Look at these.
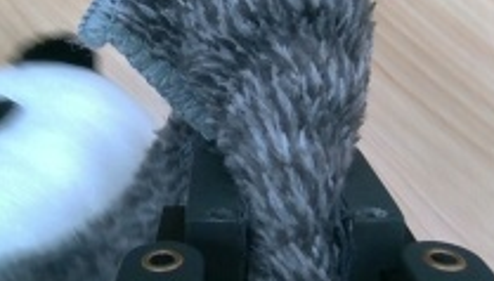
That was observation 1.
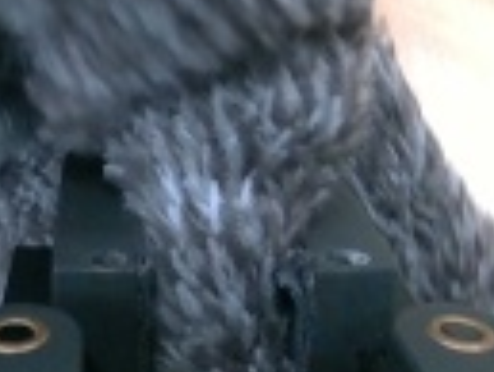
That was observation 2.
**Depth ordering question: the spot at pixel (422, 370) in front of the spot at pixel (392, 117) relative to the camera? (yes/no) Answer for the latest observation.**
Yes

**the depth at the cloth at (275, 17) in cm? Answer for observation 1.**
It's 9cm away.

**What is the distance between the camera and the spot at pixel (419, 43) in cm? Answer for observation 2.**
The depth is 17cm.

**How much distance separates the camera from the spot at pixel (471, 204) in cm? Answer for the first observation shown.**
Roughly 26cm from the viewpoint.

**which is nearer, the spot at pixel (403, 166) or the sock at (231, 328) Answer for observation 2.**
The sock at (231, 328).

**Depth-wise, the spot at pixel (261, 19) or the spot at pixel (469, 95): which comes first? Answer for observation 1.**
Pretty sure it's the spot at pixel (261, 19).

